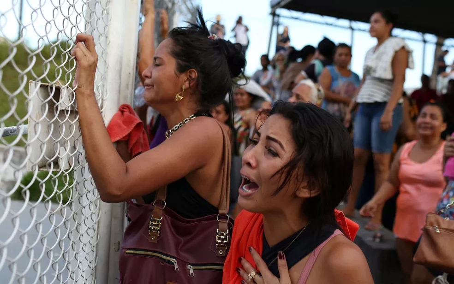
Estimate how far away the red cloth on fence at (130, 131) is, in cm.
190.1
